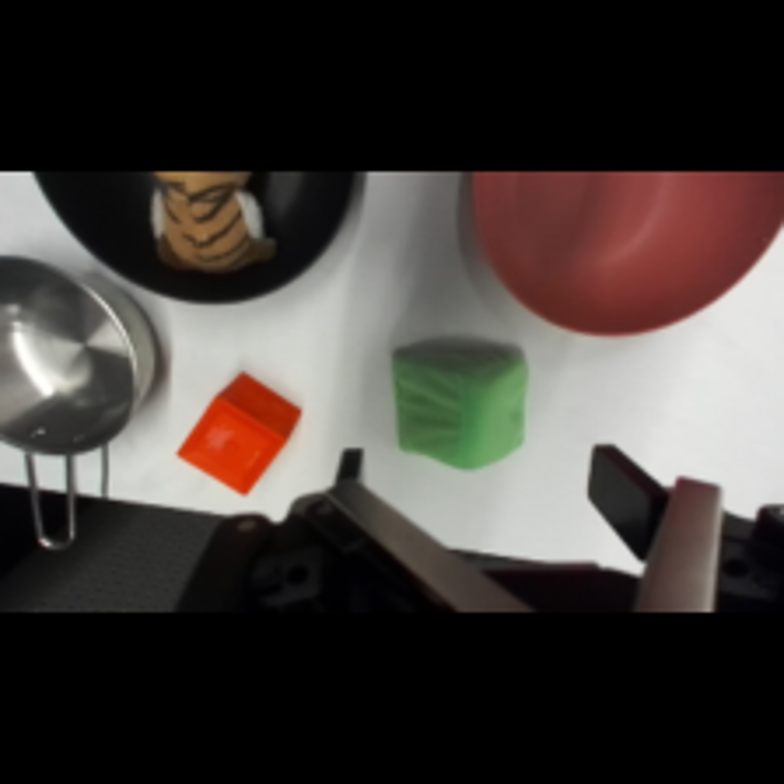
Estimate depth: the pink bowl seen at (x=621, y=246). 28.6 centimeters
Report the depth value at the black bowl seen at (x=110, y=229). 24.9 centimeters
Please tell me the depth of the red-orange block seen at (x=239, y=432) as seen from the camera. 28.9 centimeters
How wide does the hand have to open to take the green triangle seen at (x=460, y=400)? 9.3 centimeters
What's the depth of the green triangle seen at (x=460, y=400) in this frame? 28.7 centimeters
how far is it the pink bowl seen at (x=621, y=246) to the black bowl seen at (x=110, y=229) 32.3 centimeters
